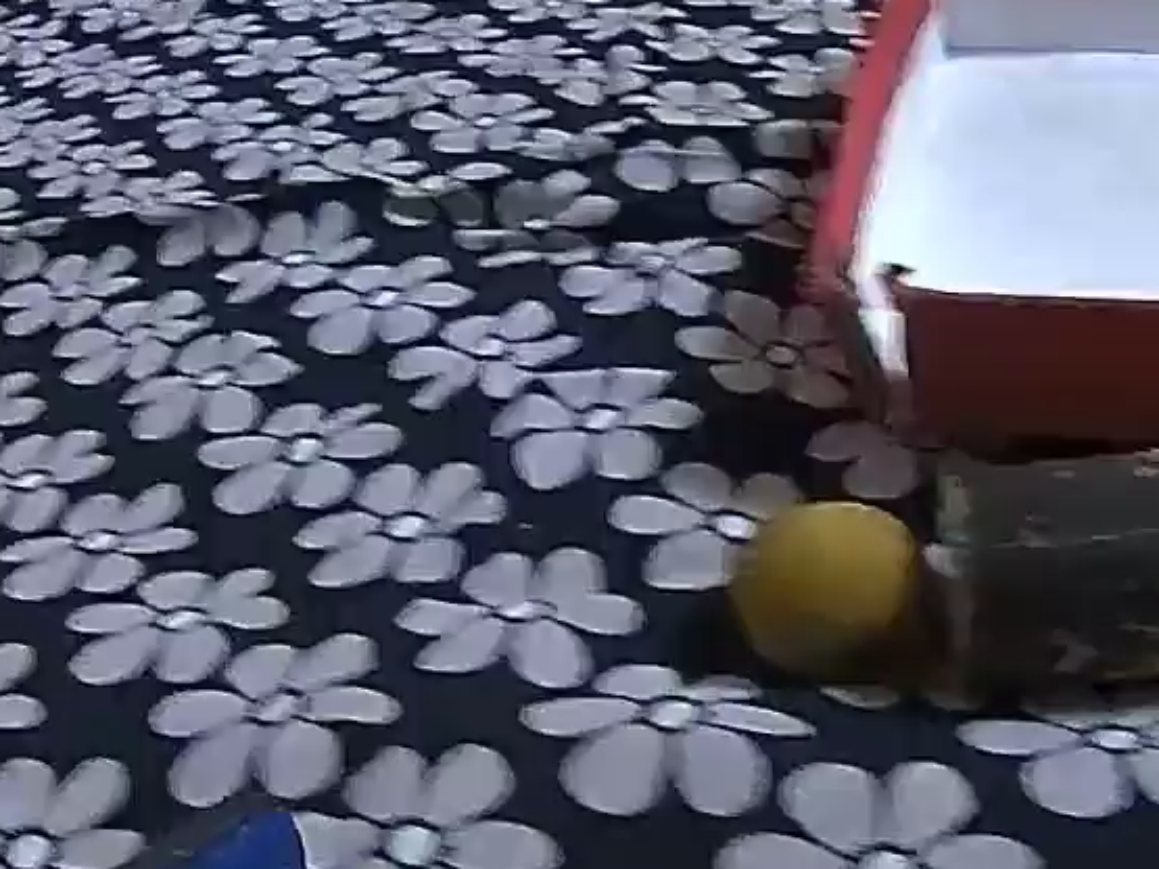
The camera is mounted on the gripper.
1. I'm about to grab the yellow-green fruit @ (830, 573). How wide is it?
1.0 inches
